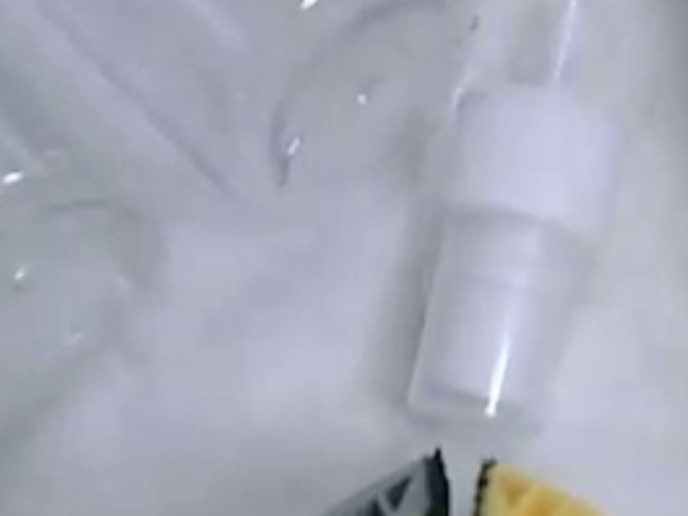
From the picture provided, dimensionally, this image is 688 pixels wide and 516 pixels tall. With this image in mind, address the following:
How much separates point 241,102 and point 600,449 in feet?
0.255

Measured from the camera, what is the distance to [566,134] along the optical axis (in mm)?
154

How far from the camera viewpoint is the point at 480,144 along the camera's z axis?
0.157 m

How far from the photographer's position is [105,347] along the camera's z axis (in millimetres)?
181

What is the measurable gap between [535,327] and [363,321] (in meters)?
0.029

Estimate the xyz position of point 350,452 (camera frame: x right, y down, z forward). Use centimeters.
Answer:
(0.1, 2.7, 16.5)

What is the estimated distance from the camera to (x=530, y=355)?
0.151m

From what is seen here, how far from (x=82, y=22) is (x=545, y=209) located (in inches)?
3.51

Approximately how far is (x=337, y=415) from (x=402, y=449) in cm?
1.1

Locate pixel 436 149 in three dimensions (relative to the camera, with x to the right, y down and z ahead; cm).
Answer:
(1.4, -1.6, 17.6)

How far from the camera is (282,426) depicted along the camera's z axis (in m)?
0.169

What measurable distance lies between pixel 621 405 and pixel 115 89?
95mm

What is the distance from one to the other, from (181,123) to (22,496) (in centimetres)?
6.0

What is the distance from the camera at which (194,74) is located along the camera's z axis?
0.629 ft

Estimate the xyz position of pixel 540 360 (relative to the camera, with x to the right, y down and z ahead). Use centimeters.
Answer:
(2.6, 1.4, 15.2)

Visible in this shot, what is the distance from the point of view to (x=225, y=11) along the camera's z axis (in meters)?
0.193

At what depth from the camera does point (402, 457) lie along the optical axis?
0.532ft

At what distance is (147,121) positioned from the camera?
0.628 feet
